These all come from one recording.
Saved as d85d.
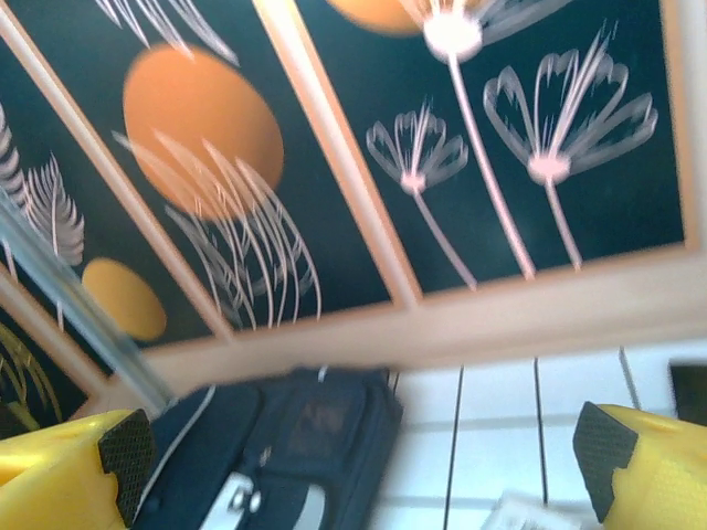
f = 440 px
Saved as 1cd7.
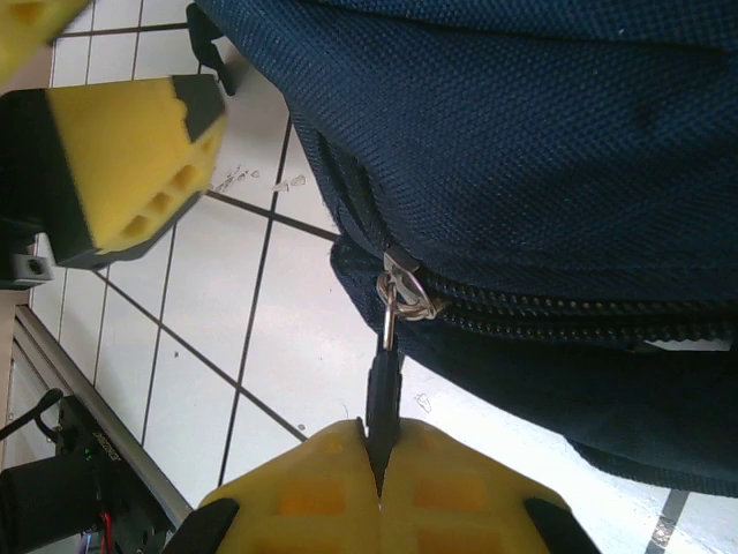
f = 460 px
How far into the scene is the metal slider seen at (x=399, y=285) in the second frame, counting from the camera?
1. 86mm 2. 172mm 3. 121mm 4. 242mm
1
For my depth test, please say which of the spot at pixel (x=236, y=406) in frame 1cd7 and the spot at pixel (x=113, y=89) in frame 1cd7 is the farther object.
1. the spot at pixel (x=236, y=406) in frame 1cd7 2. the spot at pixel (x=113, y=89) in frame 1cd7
1
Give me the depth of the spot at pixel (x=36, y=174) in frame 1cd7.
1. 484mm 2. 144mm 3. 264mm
2
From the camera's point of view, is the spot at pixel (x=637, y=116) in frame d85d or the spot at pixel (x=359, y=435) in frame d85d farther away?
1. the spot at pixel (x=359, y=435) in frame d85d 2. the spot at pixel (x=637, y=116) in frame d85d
1
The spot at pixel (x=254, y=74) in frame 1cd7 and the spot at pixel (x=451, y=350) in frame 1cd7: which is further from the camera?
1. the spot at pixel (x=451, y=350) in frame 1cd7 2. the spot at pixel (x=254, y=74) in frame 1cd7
2
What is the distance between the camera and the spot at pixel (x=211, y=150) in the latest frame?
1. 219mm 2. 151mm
2
